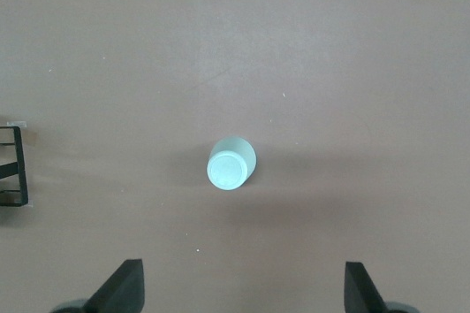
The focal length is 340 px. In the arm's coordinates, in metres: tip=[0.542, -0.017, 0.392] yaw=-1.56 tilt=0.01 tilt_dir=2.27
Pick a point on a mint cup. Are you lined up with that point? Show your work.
Mint cup: pixel (231, 164)
Spot straight below the gripper: (262, 153)
Error right in the picture ≈ -0.041 m
Error up in the picture ≈ -0.001 m
Picture right, in the arm's axes = (cos(yaw), sin(yaw)) = (cos(-1.56), sin(-1.56)) = (0.011, -1.000)
Picture up, in the arm's axes = (-sin(yaw), cos(yaw)) = (1.000, 0.011)
Move = error right · picture right + error up · picture up = -0.041 · (0.011, -1.000) + (-0.001) · (1.000, 0.011) = (-0.001, 0.041) m
Goal = tip + move = (0.542, -0.017) + (-0.001, 0.041) = (0.541, 0.024) m
Distance to move = √((-0.001)² + 0.041²) = 0.041 m
Lined up (within 0.02 m)? 0.041 ≥ 0.02, so no
